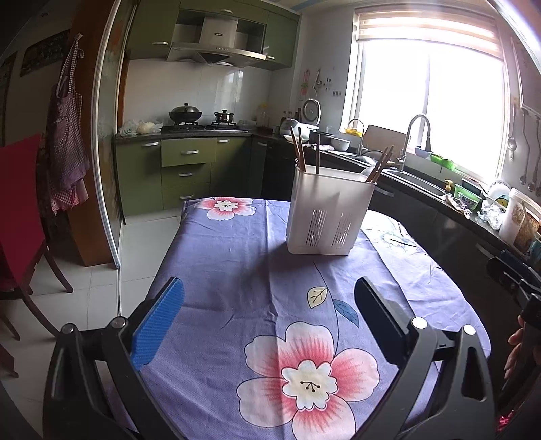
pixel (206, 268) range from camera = 32.7 cm
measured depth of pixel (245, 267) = 34.2 cm
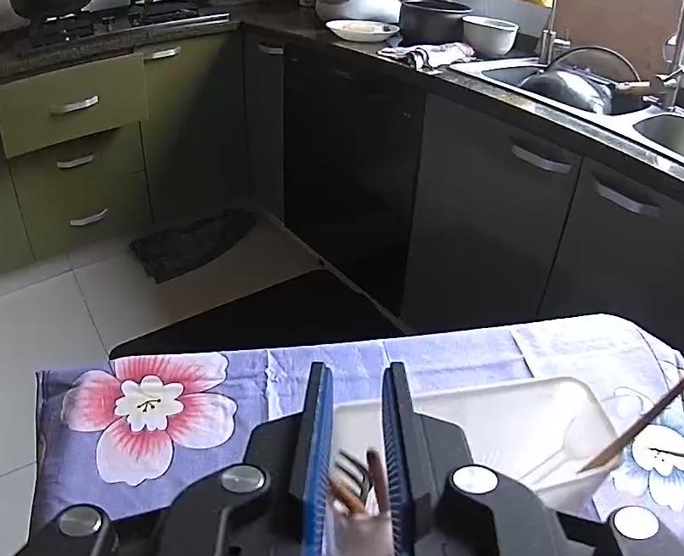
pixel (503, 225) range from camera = 105.2 cm
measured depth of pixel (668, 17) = 101.1 cm
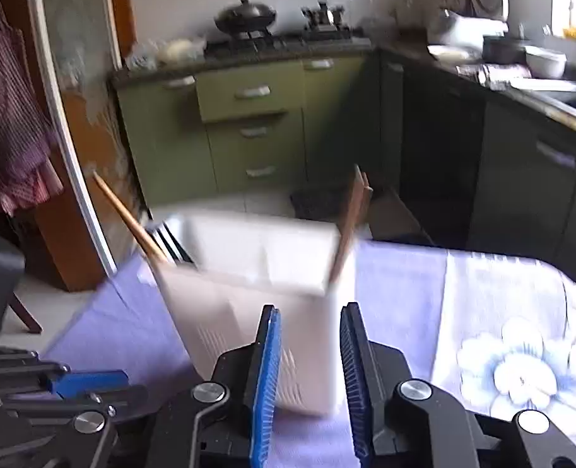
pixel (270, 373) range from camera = 9.6 cm
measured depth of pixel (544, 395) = 28.3 cm
